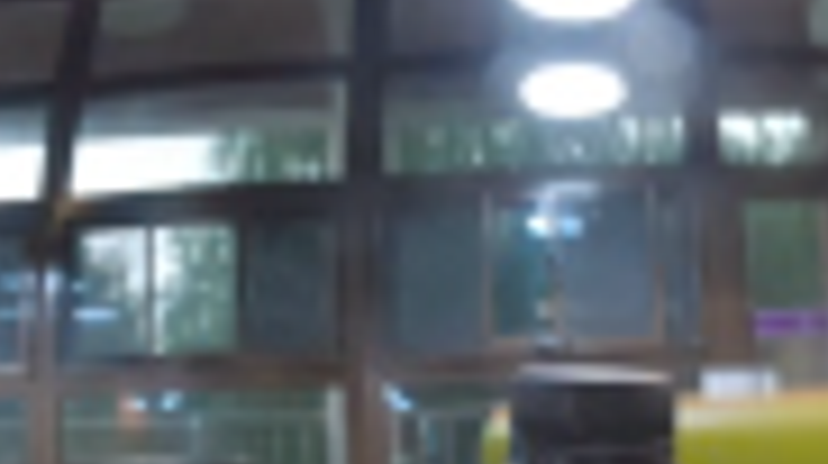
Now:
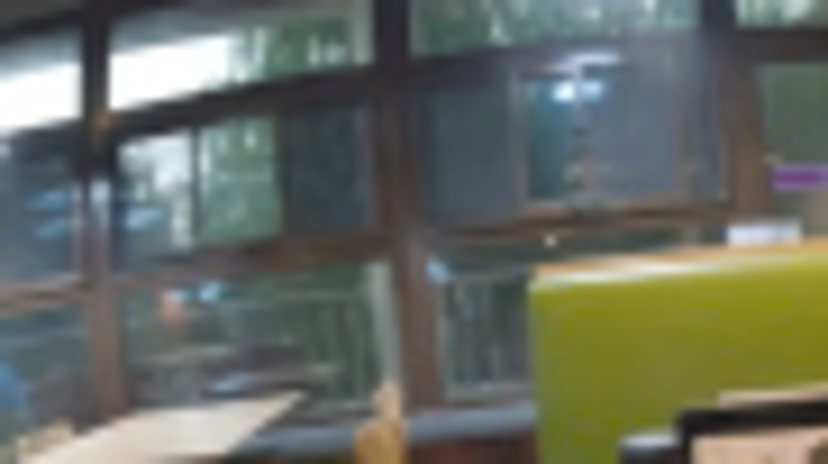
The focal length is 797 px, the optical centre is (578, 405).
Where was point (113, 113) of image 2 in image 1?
[75, 200]
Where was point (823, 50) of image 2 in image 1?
[809, 188]
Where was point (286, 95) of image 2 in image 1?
[250, 203]
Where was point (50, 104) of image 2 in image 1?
[11, 181]
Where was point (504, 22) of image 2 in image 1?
[484, 148]
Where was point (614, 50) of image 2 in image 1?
[592, 181]
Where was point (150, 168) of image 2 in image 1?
[111, 263]
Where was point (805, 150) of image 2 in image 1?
[785, 295]
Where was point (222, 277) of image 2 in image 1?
[174, 386]
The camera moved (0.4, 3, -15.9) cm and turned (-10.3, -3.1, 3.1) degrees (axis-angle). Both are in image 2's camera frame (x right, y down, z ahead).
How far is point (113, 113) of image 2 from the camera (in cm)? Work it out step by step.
Same point in image 1: (75, 200)
Lens distortion: too large to triangulate
Depth ≈ 245.1 cm
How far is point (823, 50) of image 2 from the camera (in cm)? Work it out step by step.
Same point in image 1: (809, 188)
Lens distortion: too large to triangulate
Depth ≈ 241.7 cm
